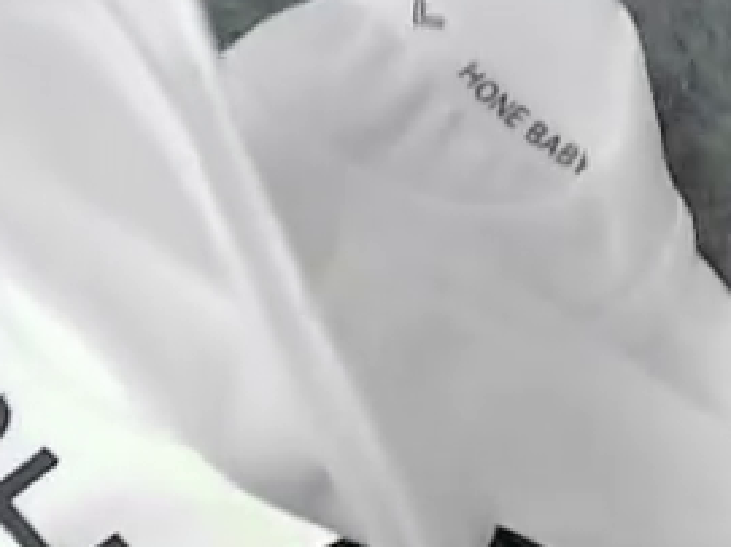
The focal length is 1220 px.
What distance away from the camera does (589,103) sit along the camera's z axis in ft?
0.645

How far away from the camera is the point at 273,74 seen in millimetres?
188

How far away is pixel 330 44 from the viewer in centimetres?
19.1

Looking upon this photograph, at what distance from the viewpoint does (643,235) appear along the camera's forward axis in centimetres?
19.5

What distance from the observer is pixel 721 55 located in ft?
0.752

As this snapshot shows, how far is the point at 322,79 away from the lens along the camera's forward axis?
0.189 m

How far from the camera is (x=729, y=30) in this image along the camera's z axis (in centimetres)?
23.0

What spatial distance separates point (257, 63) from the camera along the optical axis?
0.188 metres
